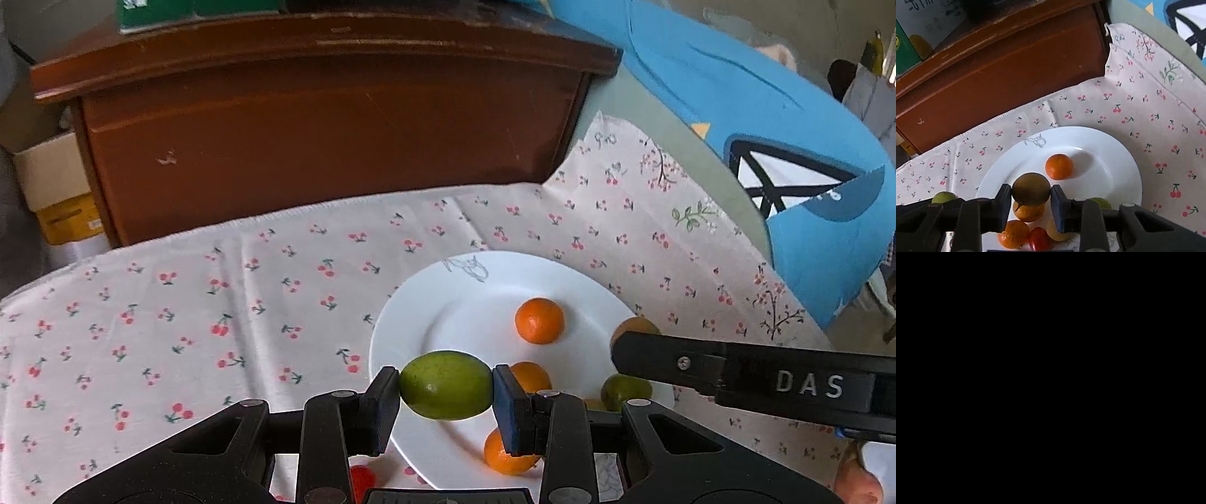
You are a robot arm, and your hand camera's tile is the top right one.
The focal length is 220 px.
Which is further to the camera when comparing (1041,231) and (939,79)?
(939,79)

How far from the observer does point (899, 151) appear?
561 mm

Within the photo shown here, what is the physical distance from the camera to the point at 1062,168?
0.830 feet

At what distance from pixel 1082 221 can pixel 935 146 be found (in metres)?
0.43

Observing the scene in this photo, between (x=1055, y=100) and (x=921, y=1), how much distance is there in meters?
0.32

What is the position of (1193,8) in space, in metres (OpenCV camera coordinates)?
(0.125, -0.102, 0.143)

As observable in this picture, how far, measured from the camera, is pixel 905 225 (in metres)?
0.06

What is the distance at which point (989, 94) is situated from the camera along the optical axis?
380 millimetres

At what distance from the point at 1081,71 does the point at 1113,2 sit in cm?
13.8

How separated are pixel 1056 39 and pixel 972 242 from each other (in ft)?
1.10

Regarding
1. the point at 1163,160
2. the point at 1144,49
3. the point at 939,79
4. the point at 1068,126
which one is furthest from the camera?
the point at 939,79

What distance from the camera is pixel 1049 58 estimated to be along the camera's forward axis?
361mm

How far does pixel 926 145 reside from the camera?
0.42 meters

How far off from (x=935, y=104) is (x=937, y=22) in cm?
17.3

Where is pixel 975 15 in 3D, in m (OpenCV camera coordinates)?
(-0.183, -0.281, 0.489)

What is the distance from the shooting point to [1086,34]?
1.136 feet

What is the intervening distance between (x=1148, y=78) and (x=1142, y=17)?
8.2 centimetres

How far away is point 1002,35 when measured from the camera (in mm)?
306

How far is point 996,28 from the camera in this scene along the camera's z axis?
0.976 ft

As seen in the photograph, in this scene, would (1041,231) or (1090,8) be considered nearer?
(1041,231)

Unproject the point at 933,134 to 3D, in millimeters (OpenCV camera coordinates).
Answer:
(-235, 14, 403)

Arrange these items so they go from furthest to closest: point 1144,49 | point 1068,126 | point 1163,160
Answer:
point 1068,126 → point 1144,49 → point 1163,160

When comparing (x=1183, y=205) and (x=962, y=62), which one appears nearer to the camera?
(x=1183, y=205)
